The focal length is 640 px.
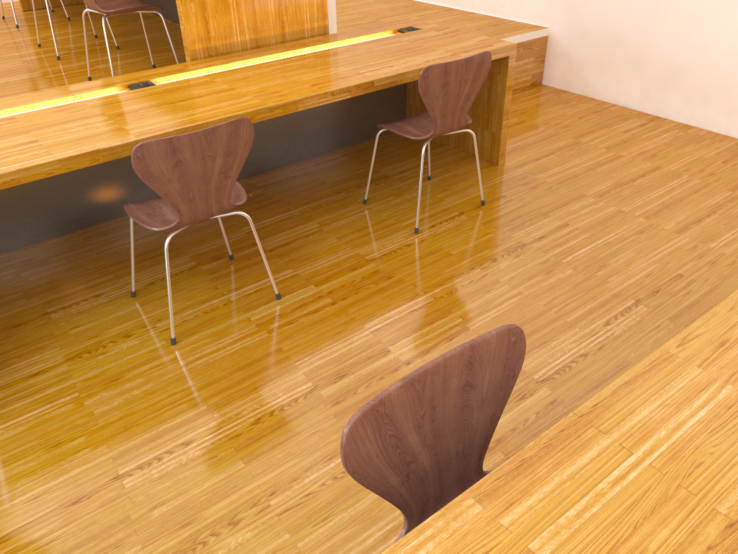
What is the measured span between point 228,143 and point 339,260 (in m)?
0.77

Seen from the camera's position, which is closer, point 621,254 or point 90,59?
point 621,254

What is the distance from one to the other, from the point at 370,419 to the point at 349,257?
1.68 meters

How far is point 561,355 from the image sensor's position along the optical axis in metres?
2.05

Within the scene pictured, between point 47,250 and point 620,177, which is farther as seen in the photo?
point 620,177

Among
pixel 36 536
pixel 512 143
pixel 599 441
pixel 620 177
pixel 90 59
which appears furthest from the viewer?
pixel 90 59

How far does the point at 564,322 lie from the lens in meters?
2.19

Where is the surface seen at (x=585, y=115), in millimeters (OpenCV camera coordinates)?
(1323, -984, 3904)

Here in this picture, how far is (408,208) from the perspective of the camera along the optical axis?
9.60 ft

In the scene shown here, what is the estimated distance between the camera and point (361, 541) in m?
1.51

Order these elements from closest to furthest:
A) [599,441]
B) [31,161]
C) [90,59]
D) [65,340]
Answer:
[599,441] < [31,161] < [65,340] < [90,59]

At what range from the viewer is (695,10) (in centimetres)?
350

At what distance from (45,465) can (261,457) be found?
58 cm

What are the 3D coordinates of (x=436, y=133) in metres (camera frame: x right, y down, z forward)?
(0.27, -0.58, 2.61)

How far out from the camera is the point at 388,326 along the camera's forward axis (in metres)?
2.20

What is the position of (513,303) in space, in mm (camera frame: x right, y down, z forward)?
(519, 94, 2294)

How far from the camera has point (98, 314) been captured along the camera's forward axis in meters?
2.28

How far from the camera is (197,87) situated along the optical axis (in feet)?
8.22

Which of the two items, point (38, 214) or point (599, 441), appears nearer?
point (599, 441)

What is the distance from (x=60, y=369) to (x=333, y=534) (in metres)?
1.08

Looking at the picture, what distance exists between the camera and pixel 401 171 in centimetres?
327

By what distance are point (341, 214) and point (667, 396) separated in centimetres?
200

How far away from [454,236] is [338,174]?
0.84 m
